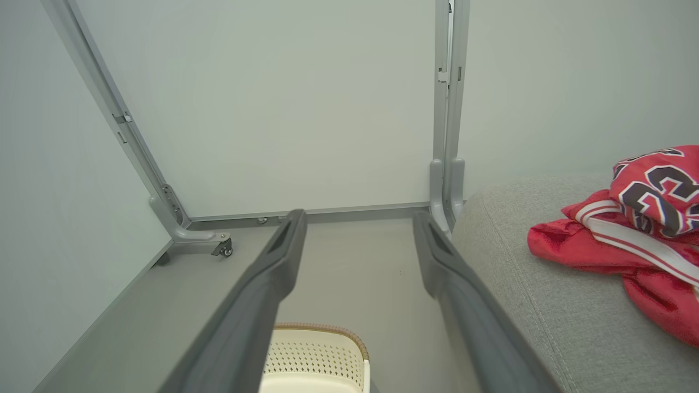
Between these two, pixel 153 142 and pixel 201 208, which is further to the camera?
pixel 201 208

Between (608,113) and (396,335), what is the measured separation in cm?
83.1

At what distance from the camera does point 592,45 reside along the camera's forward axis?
25.04 inches

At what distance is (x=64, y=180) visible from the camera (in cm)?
61.7

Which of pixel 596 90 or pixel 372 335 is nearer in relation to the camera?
pixel 372 335

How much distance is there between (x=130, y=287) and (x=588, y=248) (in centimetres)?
104.4

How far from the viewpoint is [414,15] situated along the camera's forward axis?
0.651 meters

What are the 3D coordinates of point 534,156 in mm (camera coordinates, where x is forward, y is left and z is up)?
(798, -565, 116)

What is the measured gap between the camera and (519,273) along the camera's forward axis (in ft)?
1.091

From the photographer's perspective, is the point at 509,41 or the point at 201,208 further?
the point at 201,208

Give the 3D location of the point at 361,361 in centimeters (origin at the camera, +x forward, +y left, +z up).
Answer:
(45.5, -2.2, -28.5)

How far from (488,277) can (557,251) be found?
9.7 cm

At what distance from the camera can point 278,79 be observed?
75.4 cm

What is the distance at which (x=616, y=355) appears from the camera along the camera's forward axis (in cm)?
22.1

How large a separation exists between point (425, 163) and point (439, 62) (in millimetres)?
292

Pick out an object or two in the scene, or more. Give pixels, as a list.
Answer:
- jersey (655, 191)

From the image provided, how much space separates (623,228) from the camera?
0.853ft

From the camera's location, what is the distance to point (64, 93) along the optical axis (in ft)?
2.046
